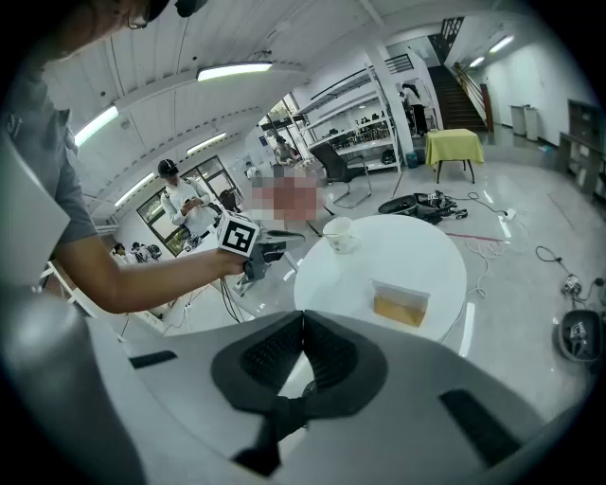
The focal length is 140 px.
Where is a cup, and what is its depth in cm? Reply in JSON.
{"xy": [342, 224], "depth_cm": 46.5}
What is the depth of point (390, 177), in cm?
220.8
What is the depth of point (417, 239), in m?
0.36
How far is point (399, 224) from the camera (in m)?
0.43
